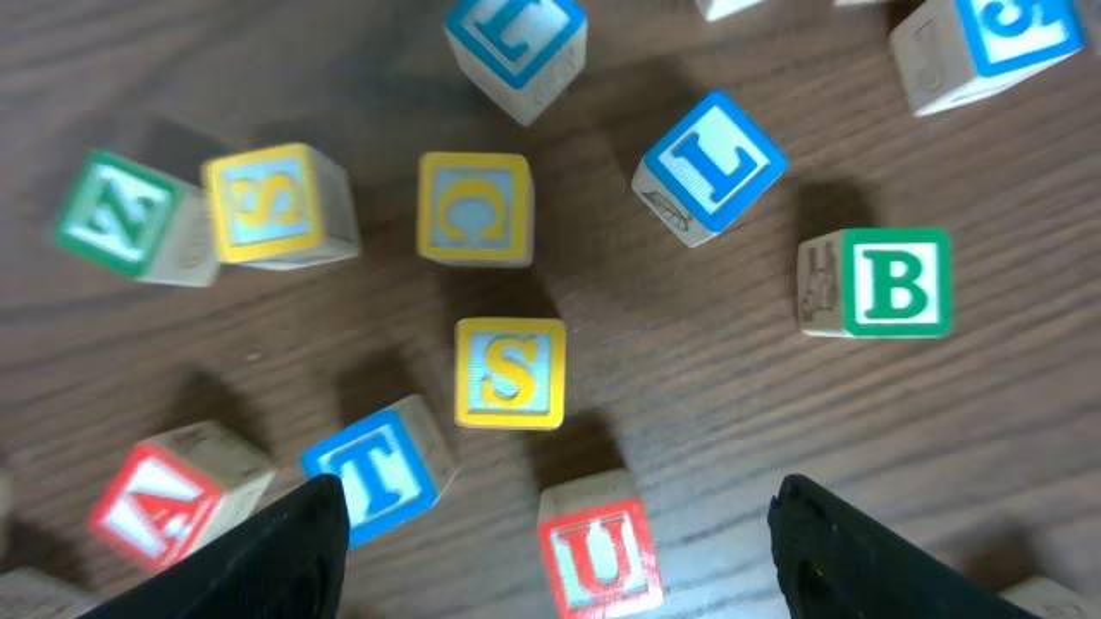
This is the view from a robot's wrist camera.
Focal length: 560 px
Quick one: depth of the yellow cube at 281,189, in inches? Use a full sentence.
The range from the camera to the yellow cube at 281,189 is 6.2 in.
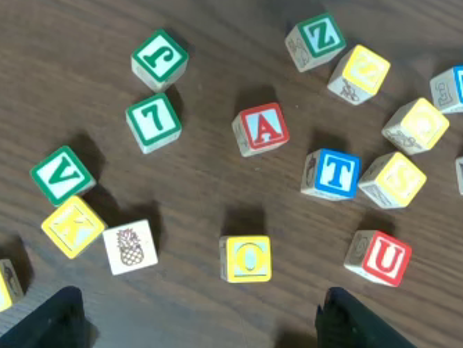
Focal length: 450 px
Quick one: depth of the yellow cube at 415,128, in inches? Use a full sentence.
The range from the camera to the yellow cube at 415,128 is 13.1 in.
